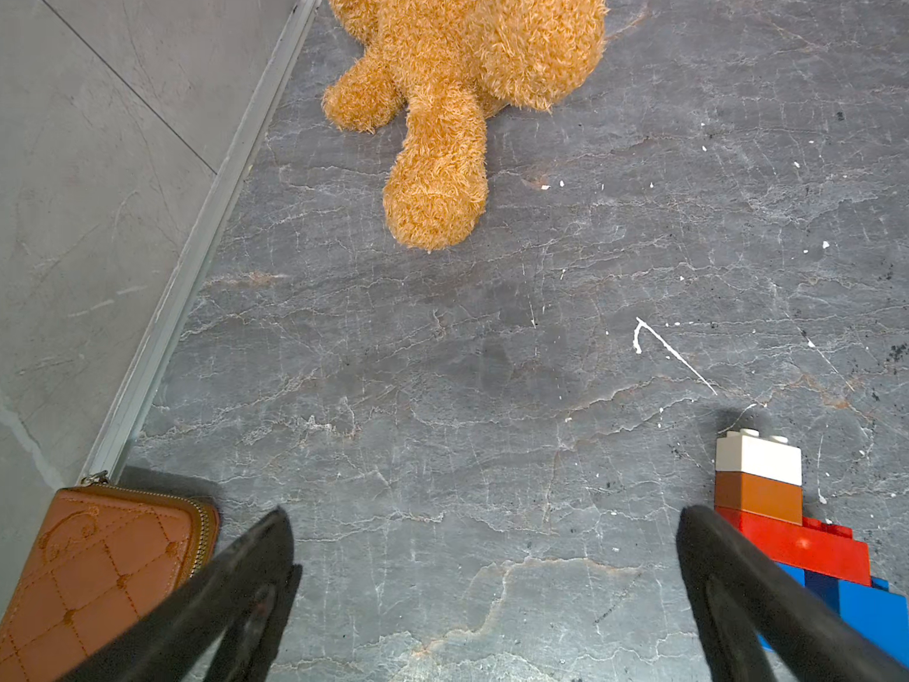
In the direction the gripper is pointing, how far off is the brown quilted wallet near 89,582? Tell me briefly.
Answer: 0.074 m.
In the direction the gripper is pointing, how far off is the white brick near 757,460? Tell me briefly.
Answer: 0.101 m.
How big a vertical shift, in the gripper frame, aims the gripper at the brown quilted wallet near 89,582? Tell me briefly.
Answer: 0.140 m down relative to the gripper axis.
Measure the sideways offset of the brown quilted wallet near 89,582 from the jaws. Tell me briefly.
Answer: For the brown quilted wallet near 89,582: 0.229 m left.
